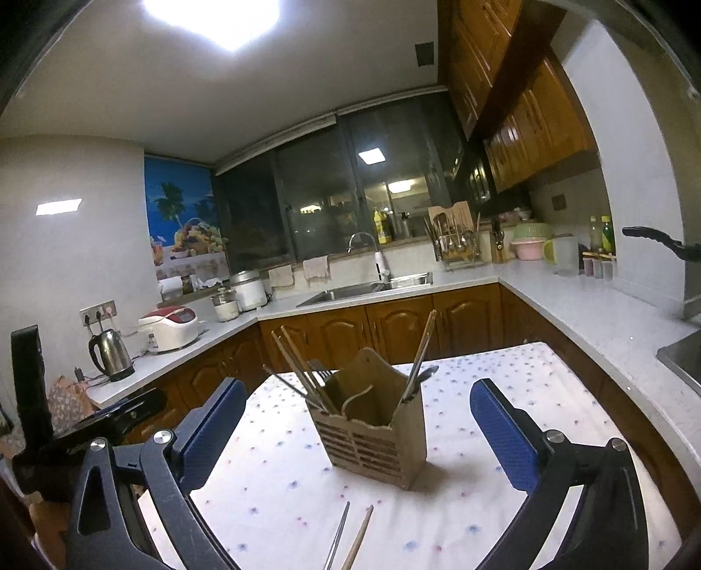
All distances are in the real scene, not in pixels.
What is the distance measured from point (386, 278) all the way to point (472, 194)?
0.916 m

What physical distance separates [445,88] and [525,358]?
2.089 metres

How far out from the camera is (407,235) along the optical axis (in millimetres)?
1834

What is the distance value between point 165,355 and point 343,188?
1.711 m

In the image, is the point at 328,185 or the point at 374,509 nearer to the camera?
the point at 374,509

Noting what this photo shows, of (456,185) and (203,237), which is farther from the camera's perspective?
(203,237)

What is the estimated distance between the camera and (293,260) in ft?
7.333

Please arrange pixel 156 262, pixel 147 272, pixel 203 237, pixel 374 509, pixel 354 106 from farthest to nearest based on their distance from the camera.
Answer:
pixel 203 237
pixel 354 106
pixel 156 262
pixel 147 272
pixel 374 509

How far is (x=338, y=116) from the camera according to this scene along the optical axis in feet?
6.054

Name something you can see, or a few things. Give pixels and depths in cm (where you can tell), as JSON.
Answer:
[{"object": "metal chopstick", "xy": [335, 544]}, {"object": "slatted wooden utensil holder", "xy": [373, 434], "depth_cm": 29.2}, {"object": "wooden chopstick", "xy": [357, 544]}, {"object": "dotted white tablecloth", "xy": [460, 504], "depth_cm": 24.0}]

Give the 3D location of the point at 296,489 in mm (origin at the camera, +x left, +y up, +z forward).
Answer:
(89, -280, 325)

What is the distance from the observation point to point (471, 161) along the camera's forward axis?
1704mm

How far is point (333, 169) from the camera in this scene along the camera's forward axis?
1999 millimetres

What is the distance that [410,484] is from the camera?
29.3 cm

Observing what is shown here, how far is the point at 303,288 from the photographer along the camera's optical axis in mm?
2077

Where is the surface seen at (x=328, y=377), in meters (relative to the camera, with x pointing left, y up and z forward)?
(0.041, -0.112, 0.386)

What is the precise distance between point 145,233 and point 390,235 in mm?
1711

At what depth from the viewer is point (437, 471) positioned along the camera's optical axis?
310 millimetres
